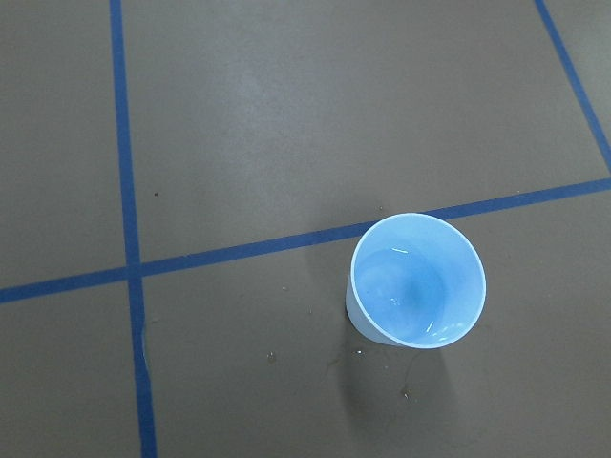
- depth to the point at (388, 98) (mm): 398
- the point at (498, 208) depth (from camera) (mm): 364
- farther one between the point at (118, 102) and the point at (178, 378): point at (118, 102)
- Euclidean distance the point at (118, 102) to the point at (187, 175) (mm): 92
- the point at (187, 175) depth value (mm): 348
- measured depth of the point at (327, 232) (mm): 339
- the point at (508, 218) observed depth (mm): 361
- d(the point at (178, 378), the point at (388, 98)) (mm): 289
